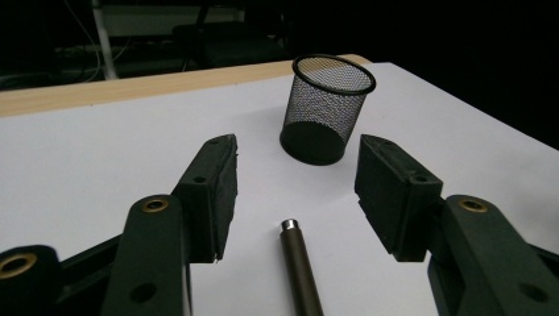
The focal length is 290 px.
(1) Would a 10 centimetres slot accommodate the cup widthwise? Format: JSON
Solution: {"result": true}
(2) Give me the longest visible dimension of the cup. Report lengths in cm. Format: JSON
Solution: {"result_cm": 13.0}
